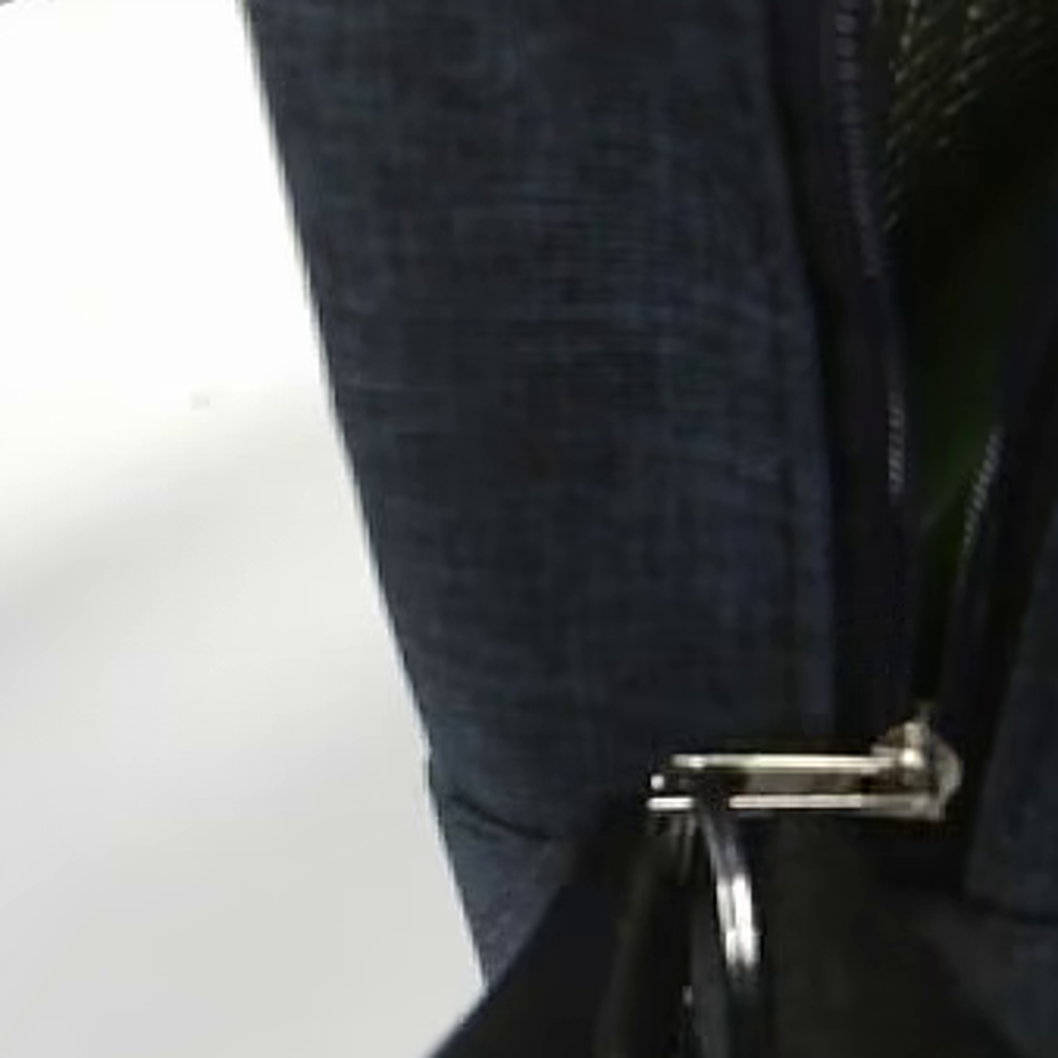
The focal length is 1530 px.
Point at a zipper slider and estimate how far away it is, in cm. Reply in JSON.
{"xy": [903, 777], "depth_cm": 11.2}
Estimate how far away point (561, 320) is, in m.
0.10
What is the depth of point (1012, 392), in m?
0.10
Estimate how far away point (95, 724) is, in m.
0.29
